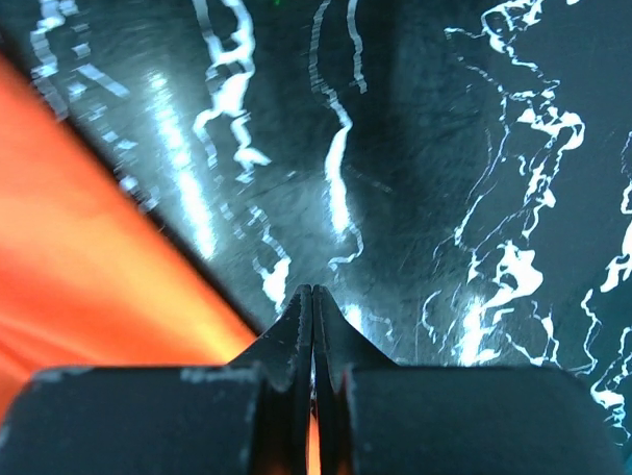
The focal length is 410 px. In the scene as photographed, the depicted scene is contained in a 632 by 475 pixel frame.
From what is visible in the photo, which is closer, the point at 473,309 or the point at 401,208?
the point at 401,208

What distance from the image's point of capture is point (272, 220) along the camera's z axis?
19.2 cm

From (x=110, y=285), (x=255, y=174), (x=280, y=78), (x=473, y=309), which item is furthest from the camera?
(x=473, y=309)

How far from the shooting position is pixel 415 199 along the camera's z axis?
0.19 m

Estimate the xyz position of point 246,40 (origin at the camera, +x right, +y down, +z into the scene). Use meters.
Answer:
(-0.026, -0.072, 0.149)

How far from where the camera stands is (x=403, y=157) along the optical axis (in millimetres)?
175

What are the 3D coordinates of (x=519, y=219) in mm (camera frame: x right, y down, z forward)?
(96, -9, 192)

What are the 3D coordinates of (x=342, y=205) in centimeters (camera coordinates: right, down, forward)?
(1.2, -1.5, 18.8)

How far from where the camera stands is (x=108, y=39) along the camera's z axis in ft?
0.49

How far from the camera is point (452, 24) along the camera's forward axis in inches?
5.76

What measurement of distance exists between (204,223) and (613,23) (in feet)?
0.59

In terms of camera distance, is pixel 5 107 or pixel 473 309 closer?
pixel 5 107

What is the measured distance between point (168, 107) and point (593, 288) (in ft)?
0.75

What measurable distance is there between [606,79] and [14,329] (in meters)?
0.29

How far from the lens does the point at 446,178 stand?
0.591 feet

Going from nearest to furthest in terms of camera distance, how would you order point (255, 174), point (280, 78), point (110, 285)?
point (280, 78), point (255, 174), point (110, 285)

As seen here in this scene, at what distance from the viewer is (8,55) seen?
5.98 inches

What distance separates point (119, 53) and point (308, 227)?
0.341 ft

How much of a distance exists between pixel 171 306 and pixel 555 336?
8.62 inches

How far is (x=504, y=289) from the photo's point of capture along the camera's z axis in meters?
0.22

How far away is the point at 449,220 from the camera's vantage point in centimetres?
19.2

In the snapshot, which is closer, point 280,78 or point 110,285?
point 280,78
